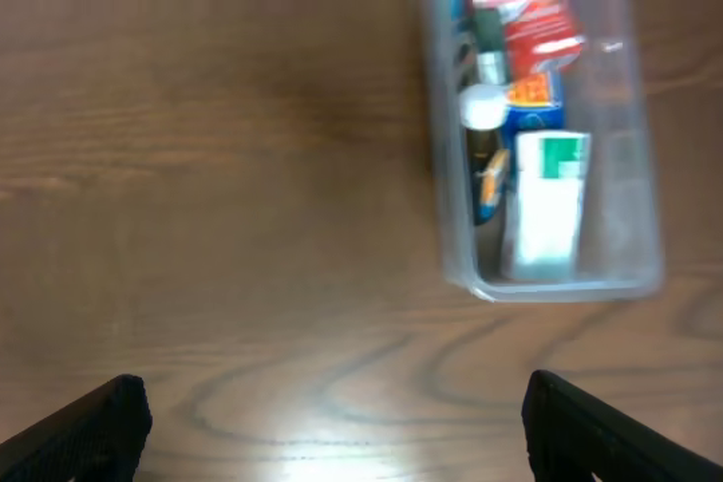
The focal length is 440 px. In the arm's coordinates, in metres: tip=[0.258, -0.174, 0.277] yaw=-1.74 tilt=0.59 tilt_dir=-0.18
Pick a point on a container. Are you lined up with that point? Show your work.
Container: pixel (615, 260)
Spot straight below the gripper: (322, 325)
Gap right in the picture ≈ 0.261 m
Gap up in the picture ≈ 0.058 m
Picture right, in the arm's axes = (cos(yaw), sin(yaw)) = (cos(-1.74), sin(-1.74)) = (-0.168, -0.986)
Picture up, in the arm's axes = (-sin(yaw), cos(yaw)) = (0.986, -0.168)
Move = gap right * picture right + gap up * picture up = 0.261 * (-0.168, -0.986) + 0.058 * (0.986, -0.168) = (0.013, -0.267) m
Target = tip + move = (0.258, -0.174) + (0.013, -0.267) = (0.271, -0.441) m
Distance to move = sqrt(0.013^2 + (-0.267)^2) = 0.267 m
Lined up (within 0.02 m)? 0.267 >= 0.02, so no
